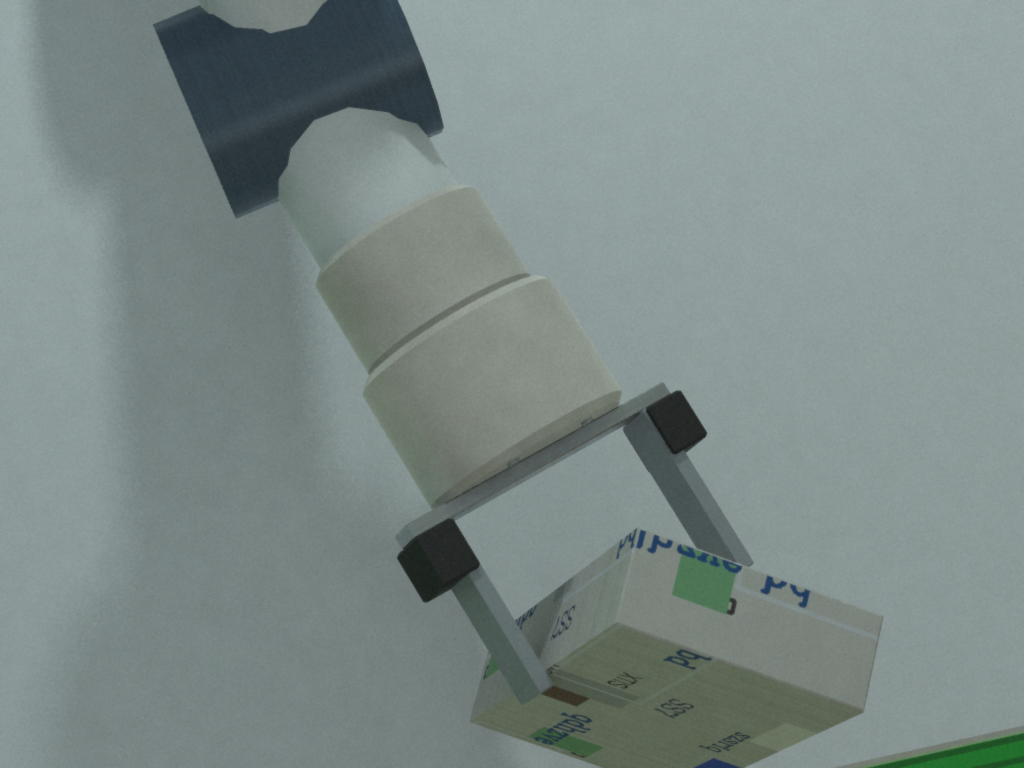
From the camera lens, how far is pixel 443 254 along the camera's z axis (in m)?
0.925

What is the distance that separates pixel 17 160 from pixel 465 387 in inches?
12.20

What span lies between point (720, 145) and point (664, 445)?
21.4 centimetres

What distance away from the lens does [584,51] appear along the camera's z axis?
3.716 ft

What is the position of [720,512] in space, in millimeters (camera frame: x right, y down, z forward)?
(78, 48, 953)

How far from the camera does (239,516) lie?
3.571 feet

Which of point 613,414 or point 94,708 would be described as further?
point 94,708

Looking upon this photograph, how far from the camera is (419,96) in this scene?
945 millimetres

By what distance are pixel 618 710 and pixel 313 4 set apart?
0.283 m

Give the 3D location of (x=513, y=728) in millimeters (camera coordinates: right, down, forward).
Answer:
(1, 134, 990)

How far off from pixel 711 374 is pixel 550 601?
194mm

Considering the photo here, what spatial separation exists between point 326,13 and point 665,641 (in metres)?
0.266

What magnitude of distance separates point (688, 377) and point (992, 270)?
0.465 feet

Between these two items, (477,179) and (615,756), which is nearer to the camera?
(615,756)

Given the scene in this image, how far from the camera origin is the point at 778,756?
1.064 m

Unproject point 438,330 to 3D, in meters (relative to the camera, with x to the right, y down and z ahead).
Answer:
(-0.026, -0.019, 0.914)

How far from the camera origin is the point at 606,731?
0.962 meters

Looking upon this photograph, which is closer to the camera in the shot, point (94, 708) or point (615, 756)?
point (615, 756)

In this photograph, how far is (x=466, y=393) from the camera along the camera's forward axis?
91.2cm

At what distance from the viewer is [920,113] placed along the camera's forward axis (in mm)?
1125

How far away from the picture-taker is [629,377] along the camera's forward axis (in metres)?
1.100

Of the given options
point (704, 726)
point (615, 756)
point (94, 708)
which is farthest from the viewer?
point (94, 708)

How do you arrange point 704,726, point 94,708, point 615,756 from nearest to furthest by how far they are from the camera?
1. point 704,726
2. point 615,756
3. point 94,708
